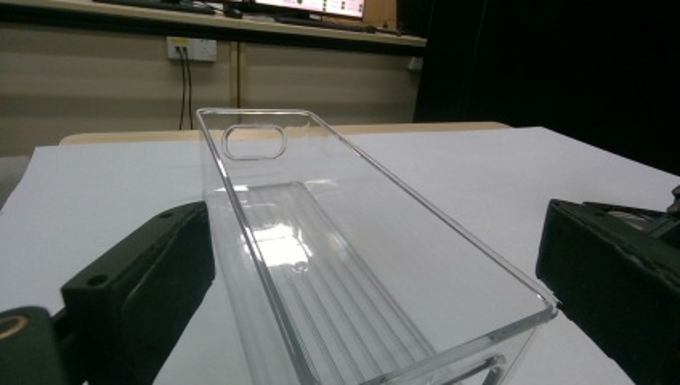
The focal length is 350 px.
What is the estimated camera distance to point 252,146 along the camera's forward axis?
0.311m

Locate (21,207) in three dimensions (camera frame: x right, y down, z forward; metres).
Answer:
(-0.239, 0.012, 0.260)

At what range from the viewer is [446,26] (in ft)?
4.525

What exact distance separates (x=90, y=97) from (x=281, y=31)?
2.410ft

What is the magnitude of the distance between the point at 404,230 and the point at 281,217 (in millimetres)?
117

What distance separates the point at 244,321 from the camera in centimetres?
18.2

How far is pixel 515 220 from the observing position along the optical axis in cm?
33.6

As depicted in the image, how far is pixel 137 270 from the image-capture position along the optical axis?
61 mm

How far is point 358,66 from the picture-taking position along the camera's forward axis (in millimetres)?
1721

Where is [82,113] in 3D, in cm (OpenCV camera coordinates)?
(-92.1, -28.3, 123.8)

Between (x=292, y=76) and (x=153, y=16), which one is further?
(x=292, y=76)

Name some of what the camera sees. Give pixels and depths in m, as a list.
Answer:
- oval handle cut-out (255, 143): 0.310 m
- tray (337, 265): 0.239 m

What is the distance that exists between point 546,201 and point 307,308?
1.026 feet

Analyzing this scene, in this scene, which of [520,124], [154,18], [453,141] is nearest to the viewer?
[453,141]

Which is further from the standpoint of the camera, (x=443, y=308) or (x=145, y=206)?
(x=145, y=206)

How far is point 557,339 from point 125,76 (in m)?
1.472

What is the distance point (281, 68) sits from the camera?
1539 millimetres

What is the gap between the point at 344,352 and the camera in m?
0.180
